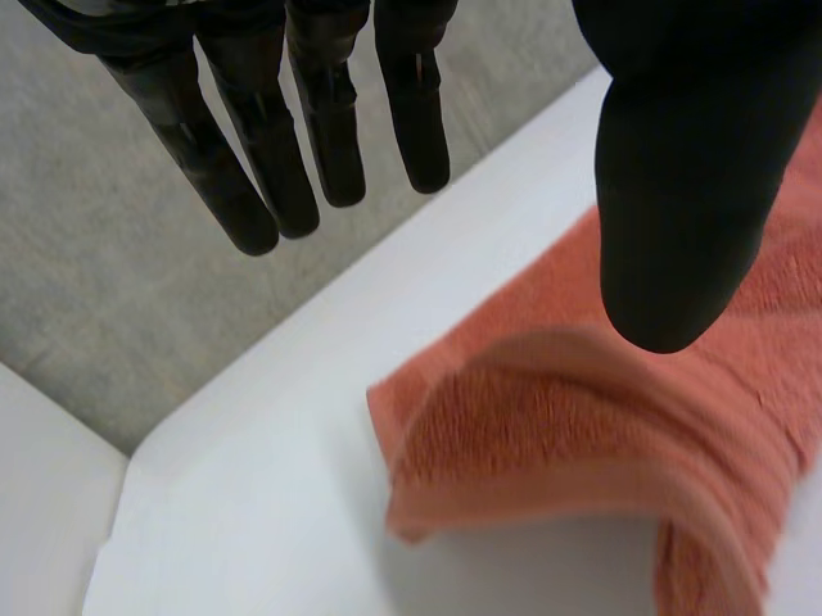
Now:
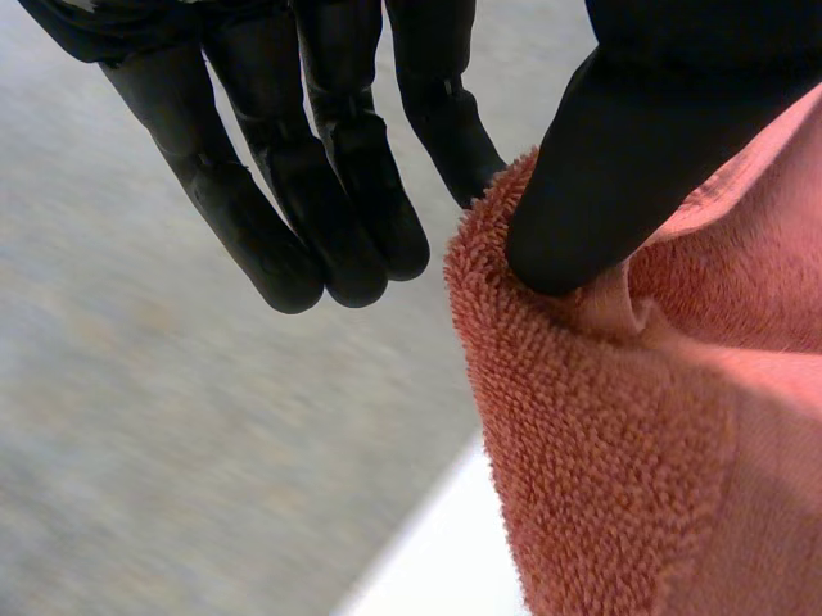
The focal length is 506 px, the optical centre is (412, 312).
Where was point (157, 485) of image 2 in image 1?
[64, 153]
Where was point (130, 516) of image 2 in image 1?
[30, 182]
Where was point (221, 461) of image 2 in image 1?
[144, 144]
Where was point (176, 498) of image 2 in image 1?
[88, 174]
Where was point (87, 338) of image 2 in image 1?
out of view
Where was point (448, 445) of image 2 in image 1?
[406, 196]
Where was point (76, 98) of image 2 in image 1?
out of view
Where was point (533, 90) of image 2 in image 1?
out of view
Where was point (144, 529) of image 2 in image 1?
[48, 201]
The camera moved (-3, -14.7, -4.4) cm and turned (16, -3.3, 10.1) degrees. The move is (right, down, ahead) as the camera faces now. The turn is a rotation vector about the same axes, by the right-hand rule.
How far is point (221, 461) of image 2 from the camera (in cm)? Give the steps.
Same point in image 1: (144, 144)
Lens distortion: small
Corrected for the turn = (144, 144) rotated by (-16, 3.3, -10.1) degrees = (178, 336)
Shift in y = 336 - 461 = -125 px
Pixels from centre = 336 - 312 = 24 px
Depth = (focal length · move down - pixels from centre · move ahead) / shift = (506 · (-14.7) - 24 · (-4.4)) / (-125) = (-7438.2 - (-105.6)) / (-125) = -7332.6 / (-125) = 58.7 cm
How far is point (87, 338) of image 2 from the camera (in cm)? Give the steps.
Same point in image 1: out of view, so can't triangulate
Estimated depth ≈ 53.6 cm
